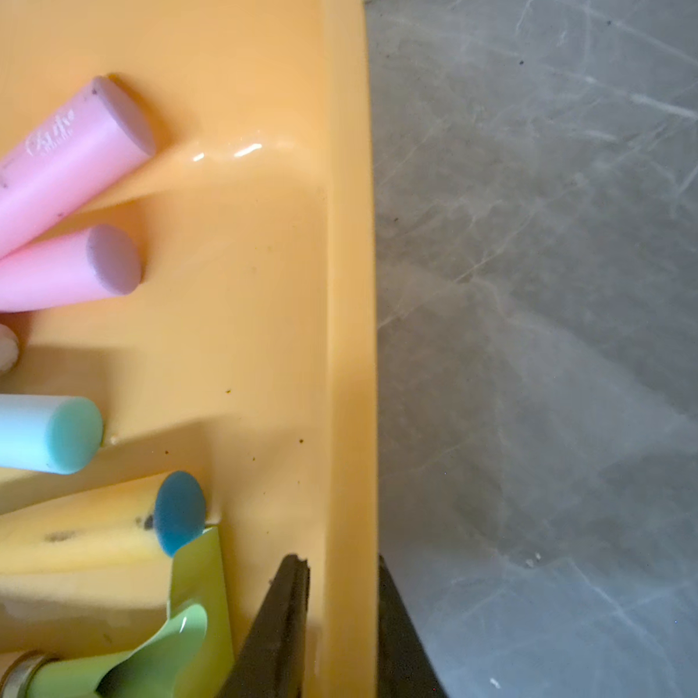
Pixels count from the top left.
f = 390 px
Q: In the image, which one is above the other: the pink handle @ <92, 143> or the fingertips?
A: The pink handle @ <92, 143>
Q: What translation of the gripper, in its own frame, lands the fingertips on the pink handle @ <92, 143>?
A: Left by 6.8 cm / up by 8.7 cm / forward by 6.4 cm
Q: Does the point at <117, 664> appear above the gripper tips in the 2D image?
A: No
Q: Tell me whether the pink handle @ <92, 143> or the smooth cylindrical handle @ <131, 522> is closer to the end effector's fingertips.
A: The smooth cylindrical handle
